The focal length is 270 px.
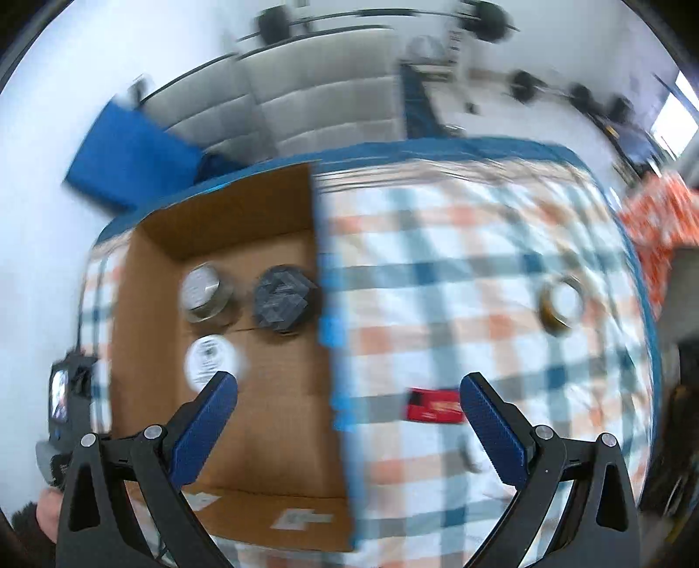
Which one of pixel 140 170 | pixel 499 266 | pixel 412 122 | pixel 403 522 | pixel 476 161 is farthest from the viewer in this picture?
pixel 412 122

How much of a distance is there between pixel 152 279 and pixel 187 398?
0.537 ft

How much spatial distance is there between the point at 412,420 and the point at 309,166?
28.0 cm

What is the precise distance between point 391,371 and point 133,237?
35.5 cm

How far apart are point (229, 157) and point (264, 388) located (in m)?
0.854

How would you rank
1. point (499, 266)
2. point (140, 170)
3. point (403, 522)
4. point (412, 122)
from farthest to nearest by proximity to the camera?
point (412, 122) > point (140, 170) > point (499, 266) > point (403, 522)

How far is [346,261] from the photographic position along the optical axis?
0.320m

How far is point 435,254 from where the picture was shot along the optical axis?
30.8 centimetres

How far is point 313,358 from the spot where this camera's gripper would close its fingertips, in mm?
166

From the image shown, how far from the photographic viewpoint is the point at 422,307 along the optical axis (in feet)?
0.960

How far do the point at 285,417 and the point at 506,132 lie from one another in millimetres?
1925

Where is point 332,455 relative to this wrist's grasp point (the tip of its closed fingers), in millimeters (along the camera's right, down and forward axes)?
(-16, 132, 123)

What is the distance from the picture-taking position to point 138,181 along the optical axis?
550 mm

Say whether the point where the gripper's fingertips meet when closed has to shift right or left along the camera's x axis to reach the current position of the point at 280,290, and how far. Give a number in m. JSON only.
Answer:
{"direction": "left", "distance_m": 0.073}

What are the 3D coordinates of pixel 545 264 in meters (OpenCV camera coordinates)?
(0.261, -0.042, 0.281)

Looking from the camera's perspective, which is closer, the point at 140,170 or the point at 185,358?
the point at 185,358

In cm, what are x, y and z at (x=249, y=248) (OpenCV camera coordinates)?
(-13.1, -6.4, 34.3)

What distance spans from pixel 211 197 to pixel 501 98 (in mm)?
2276

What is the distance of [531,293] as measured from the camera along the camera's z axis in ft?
0.906

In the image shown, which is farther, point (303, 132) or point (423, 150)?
point (303, 132)

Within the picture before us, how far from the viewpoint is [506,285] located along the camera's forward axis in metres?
0.284

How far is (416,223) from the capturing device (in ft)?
1.058

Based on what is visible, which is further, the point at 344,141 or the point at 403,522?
the point at 344,141

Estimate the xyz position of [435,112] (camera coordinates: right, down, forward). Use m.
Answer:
(0.490, -1.021, 1.176)

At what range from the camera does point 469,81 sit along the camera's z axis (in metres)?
1.495

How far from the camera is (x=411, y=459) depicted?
24.5cm

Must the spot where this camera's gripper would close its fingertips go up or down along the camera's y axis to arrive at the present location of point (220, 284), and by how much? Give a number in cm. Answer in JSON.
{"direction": "up", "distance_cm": 5.0}
